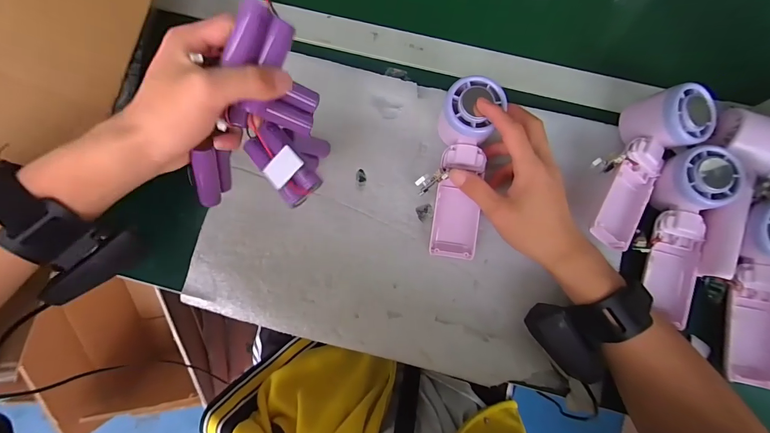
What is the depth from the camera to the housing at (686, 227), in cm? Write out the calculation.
Edges: (720, 147), (654, 305)
True size across the line of sight ≈ 16.4 cm
Apparent size = √((720 − 654)² + (305 − 147)²) = 171 px
Focal length ≈ 350 px
Distance from the camera = focal length × true size / apparent size = 350 × 16.4 / 171 = 33.6 cm
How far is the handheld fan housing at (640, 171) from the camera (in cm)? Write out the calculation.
Edges: (699, 84), (590, 232)
True size across the line of sight ≈ 17.5 cm
Apparent size = √((699 − 590)² + (232 − 84)²) = 184 px
Distance from the camera = focal length × true size / apparent size = 350 × 17.5 / 184 = 33.3 cm
